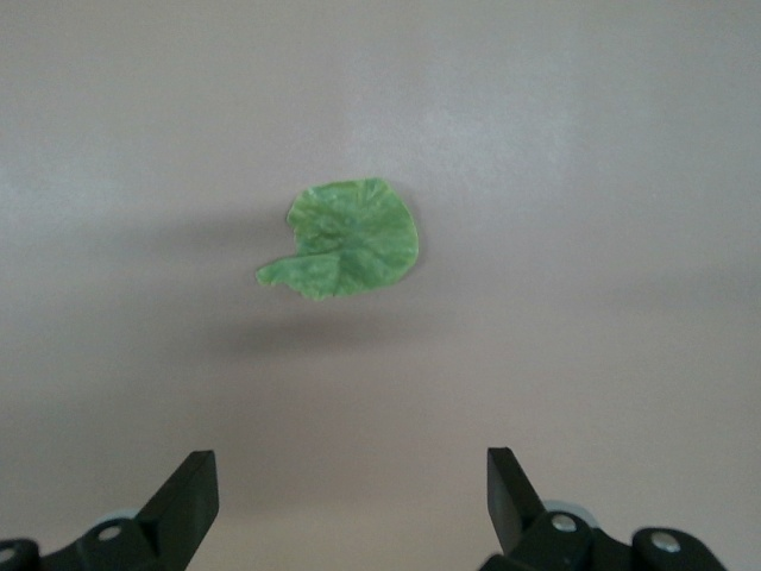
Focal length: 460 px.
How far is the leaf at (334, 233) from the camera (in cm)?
41.0
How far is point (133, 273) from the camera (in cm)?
42.3
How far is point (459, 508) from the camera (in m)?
0.476
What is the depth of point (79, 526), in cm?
47.8
